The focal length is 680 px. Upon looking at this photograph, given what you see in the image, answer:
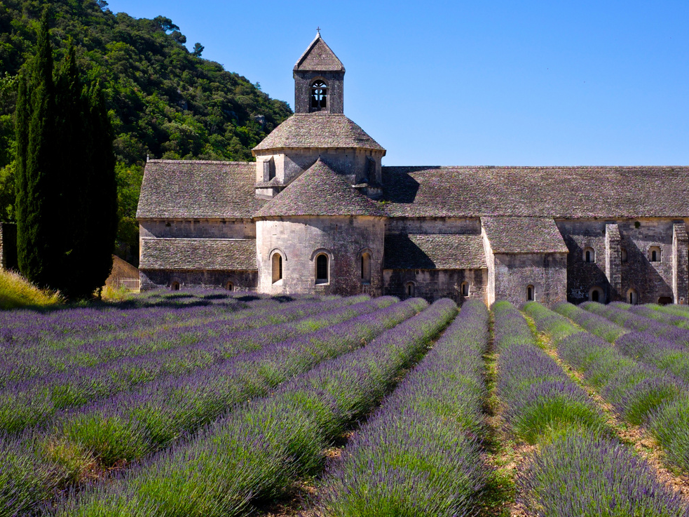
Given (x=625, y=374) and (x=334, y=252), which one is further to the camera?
(x=334, y=252)

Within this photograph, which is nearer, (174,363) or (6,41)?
(174,363)

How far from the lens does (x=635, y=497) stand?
4.88 m

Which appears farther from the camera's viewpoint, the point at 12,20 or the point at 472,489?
the point at 12,20

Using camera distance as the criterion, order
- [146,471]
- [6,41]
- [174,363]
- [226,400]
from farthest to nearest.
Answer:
[6,41] > [174,363] > [226,400] > [146,471]

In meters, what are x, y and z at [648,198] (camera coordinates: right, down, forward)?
(16.07, -3.20, 36.66)

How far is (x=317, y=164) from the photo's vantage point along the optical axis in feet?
110

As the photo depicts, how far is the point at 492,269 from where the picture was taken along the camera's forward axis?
109ft

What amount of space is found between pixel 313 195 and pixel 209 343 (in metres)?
19.4

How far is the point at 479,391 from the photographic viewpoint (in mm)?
9985

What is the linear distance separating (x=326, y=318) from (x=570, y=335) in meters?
6.29

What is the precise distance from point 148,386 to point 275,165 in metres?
28.8

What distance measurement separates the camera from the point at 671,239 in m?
35.8

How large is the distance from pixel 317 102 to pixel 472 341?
26.4 meters

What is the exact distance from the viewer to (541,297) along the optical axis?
32974 mm

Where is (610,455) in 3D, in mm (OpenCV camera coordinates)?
(2229, 1643, 5936)

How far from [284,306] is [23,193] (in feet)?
29.7

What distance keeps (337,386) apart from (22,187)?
16.3m

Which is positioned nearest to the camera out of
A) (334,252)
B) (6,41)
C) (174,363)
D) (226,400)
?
(226,400)

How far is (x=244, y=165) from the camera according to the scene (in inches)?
1520

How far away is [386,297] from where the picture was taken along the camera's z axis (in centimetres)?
3000

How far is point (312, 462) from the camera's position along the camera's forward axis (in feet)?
22.0

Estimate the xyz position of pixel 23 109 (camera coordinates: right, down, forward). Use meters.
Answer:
(-10.28, -4.76, 21.22)
